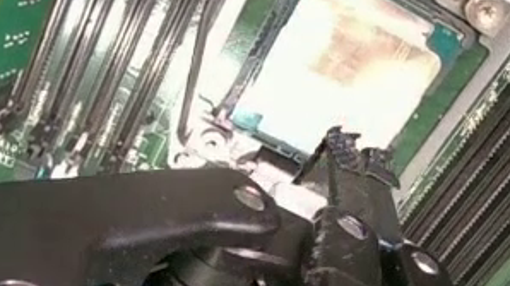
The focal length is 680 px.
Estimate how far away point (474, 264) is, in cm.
22.8
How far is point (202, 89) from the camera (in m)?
0.193
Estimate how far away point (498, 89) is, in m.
0.196
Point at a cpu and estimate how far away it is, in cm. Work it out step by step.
Pixel: (344, 53)
Endpoints: (300, 149), (391, 0)
Apparent size = sqrt((391 - 300)^2 + (149 - 0)^2) = 175 px
True size: about 4.8 cm
Distance = focal length * true size / apparent size = 680 * 4.8 / 175 = 18.7 cm
